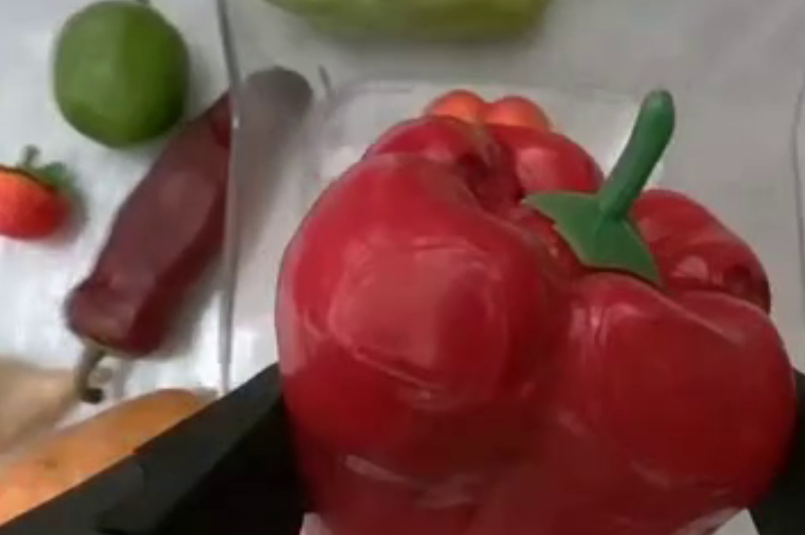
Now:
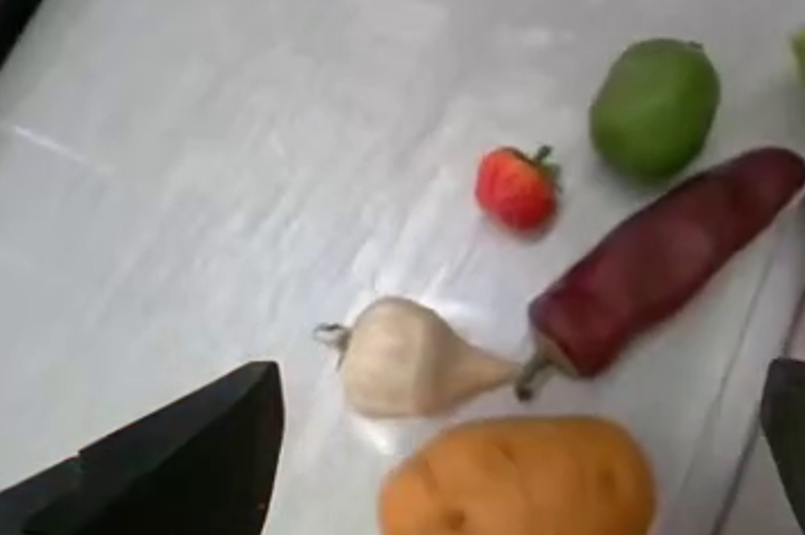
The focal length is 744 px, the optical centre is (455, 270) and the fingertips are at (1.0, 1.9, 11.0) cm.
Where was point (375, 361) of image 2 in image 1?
out of view
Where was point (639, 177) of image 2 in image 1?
[132, 142]
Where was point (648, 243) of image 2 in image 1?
[153, 212]
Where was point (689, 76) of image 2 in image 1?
[131, 33]
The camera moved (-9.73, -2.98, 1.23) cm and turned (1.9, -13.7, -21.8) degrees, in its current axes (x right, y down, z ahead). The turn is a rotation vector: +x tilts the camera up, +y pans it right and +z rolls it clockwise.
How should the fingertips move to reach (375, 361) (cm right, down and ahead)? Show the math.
Same point in image 1: out of view, so can't triangulate
Depth: about 25.3 cm
Right of the camera = (x - centre x) * depth / focal length = (375 - 455) * 25.3 / 744 = -2.7 cm
Down from the camera = (y - centre y) * depth / focal length = (361 - 270) * 25.3 / 744 = 3.1 cm
Offset = (right, down, depth) - fingertips = (-2.7, 3.1, 25.3) - (1.0, 1.9, 11.0) = (-3.7, 1.2, 14.3) cm
Would closing now pinch that exact spot? no
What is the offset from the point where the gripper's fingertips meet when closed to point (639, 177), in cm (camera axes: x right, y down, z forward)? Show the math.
Same point in image 1: (132, 142)
Lens distortion: small
Corrected for the turn = (132, 142) rotated by (-1.9, 13.7, 21.8) degrees = (384, 103)
Parallax in x = 384 - 639 = -255 px
Pixels from centre = 384 - 455 = -71 px
Depth = (focal length * move right - pixels from centre * move ahead) / parallax = (744 * (-9.73) - (-71) * 1.23) / (-255) = (-7239.12 - (-87.33)) / (-255) = -7151.79 / (-255) = 28.0 cm
Right of the camera = (x - centre x) * depth / focal length = (639 - 455) * 28.0 / 744 = 6.9 cm
Down from the camera = (y - centre y) * depth / focal length = (177 - 270) * 28.0 / 744 = -3.5 cm
Offset = (right, down, depth) - fingertips = (6.9, -3.5, 28.0) - (1.0, 1.9, 11.0) = (5.9, -5.4, 17.0) cm
Would closing now pinch that exact spot? no
